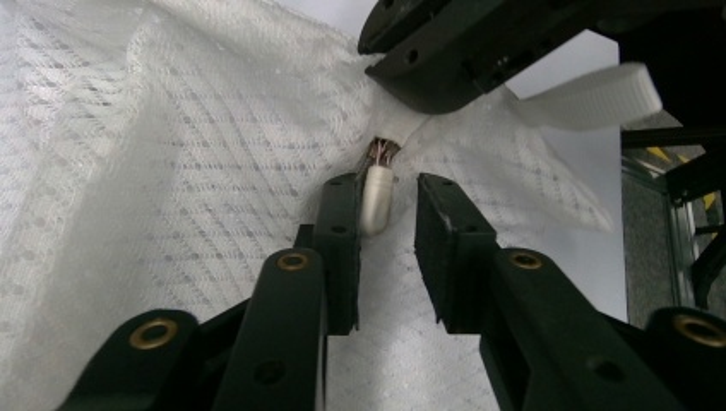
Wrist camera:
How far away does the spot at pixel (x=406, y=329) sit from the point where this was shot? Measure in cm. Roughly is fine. I'd say 13 centimeters.
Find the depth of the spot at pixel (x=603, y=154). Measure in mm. 182 millimeters from the camera.
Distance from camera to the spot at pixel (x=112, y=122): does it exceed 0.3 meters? no
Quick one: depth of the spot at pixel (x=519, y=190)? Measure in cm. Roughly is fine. 16 centimeters, roughly.
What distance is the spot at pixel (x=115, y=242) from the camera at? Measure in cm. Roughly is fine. Its depth is about 11 centimeters.
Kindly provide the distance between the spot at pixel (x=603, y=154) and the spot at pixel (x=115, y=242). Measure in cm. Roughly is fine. It's about 21 centimeters.
